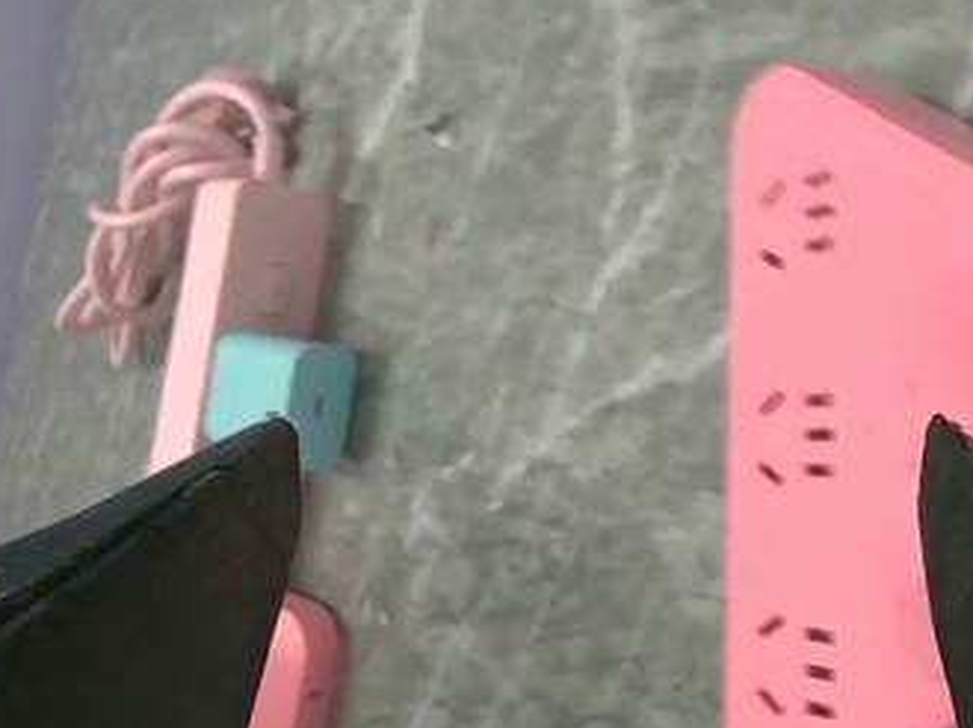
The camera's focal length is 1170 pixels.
Q: If the robot turns its camera a little to the left, does the pink power strip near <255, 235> move toward the middle of the view?
A: Yes.
Q: If a tool must reach the pink triangular socket block near <921, 273> from the side facing the pink power strip, is that right or left, from the camera's view?
A: Left.
Q: After swapping the positions of the pink triangular socket block near <921, 273> and the teal block-shaped plug in an editor, which side of the pink triangular socket block near <921, 273> is the teal block-shaped plug on, right or left?
A: Right.
Q: Ranked by vertical place in the image, with rank 1 nearest the top edge, which of the teal block-shaped plug or the pink power strip has the higher-numbered rank?
A: The teal block-shaped plug.
Q: Measuring sideways from the teal block-shaped plug, which edge of the frame, left or right, could a ruler reach in the shortest distance?
A: Left.
Q: To stretch a string straight from the camera to one object, which needs the longer string, the pink triangular socket block near <921, 273> or the teal block-shaped plug?
A: The teal block-shaped plug.
